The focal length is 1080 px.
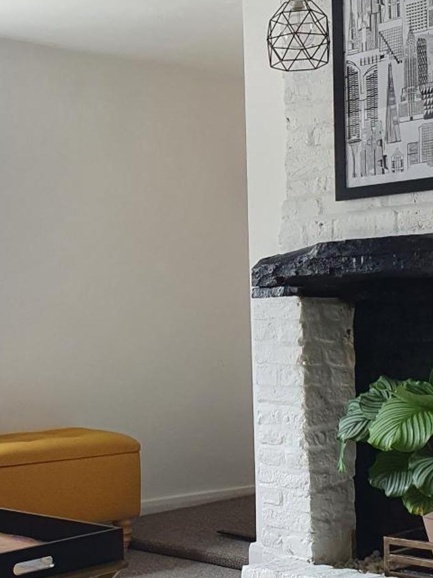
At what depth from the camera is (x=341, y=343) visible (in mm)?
4519

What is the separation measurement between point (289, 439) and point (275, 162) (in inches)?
48.4

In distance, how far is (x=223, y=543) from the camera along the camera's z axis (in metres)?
5.08

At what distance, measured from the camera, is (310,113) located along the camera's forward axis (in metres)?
4.45

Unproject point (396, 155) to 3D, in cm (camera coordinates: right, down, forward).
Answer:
(69, -51, 418)

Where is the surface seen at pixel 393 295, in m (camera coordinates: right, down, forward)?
(0.74, 0.03, 4.56)

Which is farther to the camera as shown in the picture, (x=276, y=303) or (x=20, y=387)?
(x=20, y=387)

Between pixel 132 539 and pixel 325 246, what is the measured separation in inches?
76.5

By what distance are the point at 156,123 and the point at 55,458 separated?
222 centimetres

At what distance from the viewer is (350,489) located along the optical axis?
444 cm

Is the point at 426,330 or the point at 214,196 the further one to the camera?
the point at 214,196

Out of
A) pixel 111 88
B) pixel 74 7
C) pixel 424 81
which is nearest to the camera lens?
pixel 424 81

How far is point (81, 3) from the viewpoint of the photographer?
16.2 ft

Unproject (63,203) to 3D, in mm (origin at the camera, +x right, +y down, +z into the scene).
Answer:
(-818, -456, 5776)

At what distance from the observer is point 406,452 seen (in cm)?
398

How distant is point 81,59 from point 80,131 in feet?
1.30

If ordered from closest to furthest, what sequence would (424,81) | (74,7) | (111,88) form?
(424,81) → (74,7) → (111,88)

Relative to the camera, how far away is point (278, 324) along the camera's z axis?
4.40 m

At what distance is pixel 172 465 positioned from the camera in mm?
6161

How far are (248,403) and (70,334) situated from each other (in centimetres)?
136

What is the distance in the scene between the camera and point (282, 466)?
14.3 ft

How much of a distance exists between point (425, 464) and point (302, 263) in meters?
0.91

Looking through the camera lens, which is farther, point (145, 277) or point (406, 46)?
point (145, 277)
